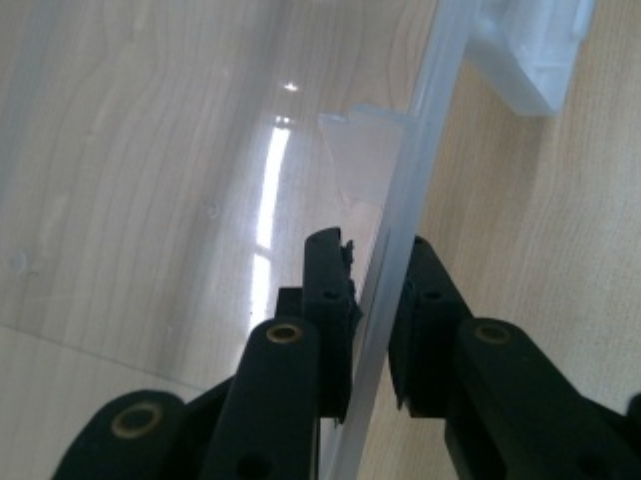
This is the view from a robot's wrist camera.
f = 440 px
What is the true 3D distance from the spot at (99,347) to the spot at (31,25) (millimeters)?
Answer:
149 mm
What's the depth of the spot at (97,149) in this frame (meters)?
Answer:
0.189 m
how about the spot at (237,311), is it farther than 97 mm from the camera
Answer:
yes
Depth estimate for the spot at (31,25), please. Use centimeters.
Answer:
19.6 cm
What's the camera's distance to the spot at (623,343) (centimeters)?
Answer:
16.1 cm
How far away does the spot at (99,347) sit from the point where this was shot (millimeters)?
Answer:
182 mm
